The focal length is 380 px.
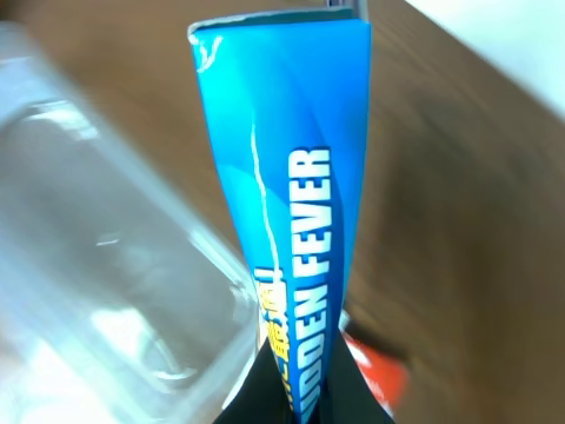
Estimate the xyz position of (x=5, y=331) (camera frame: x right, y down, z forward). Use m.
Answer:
(-0.238, 0.103, 0.342)

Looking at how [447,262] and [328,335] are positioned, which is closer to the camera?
[328,335]

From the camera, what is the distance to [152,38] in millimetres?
407

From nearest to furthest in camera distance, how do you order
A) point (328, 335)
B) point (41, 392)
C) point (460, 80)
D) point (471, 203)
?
point (328, 335) → point (41, 392) → point (471, 203) → point (460, 80)

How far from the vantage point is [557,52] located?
37.3cm

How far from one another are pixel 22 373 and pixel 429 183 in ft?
1.357

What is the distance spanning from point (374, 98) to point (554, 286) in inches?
10.75

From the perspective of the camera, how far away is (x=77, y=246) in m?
0.360

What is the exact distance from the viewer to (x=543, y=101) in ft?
1.382

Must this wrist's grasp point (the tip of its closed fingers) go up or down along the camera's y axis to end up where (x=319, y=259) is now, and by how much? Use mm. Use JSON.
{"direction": "up", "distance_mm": 27}

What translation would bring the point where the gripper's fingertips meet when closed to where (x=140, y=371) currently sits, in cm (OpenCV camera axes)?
(-12.9, 10.5, 24.6)

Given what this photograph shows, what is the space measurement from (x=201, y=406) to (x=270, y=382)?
31.5 cm

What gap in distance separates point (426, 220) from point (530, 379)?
7.21 inches

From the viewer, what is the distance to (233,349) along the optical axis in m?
0.348

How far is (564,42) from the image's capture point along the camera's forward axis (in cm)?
36.2

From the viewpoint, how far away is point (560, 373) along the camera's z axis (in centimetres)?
35.9

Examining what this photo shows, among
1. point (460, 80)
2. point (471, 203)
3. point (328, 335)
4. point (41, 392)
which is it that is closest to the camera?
point (328, 335)

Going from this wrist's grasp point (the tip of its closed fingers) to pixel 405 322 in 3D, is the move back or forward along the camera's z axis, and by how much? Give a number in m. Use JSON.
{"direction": "forward", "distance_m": 0.267}

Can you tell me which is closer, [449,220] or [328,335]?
[328,335]

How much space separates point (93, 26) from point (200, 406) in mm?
390

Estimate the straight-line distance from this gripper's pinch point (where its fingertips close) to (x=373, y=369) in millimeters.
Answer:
288

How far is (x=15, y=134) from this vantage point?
378 mm

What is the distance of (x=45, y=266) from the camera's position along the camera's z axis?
354mm

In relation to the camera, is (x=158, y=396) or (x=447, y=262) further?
(x=447, y=262)

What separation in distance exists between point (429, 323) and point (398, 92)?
0.245 m

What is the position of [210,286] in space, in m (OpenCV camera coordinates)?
(-0.066, 0.069, 0.359)

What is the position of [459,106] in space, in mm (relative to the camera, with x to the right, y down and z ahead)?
(198, -118, 413)
